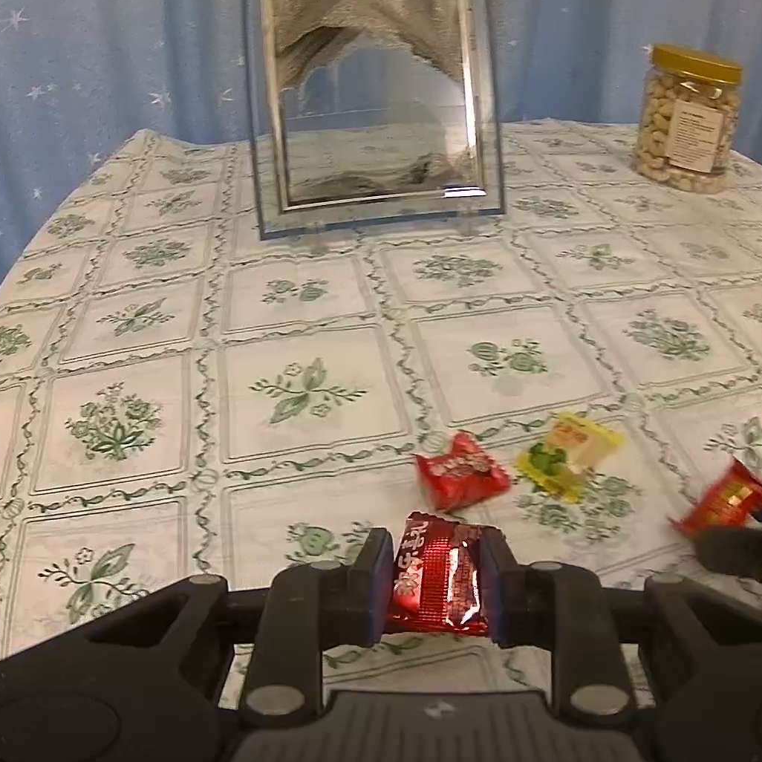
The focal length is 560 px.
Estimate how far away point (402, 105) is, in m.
0.34
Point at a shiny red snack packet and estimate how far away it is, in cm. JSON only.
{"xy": [458, 477], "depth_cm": 21.4}
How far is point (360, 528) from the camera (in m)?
0.21
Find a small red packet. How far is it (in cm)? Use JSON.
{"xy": [437, 592], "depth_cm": 13.9}
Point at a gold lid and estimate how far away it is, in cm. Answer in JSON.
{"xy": [714, 69], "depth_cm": 40.1}
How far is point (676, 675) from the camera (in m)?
0.07
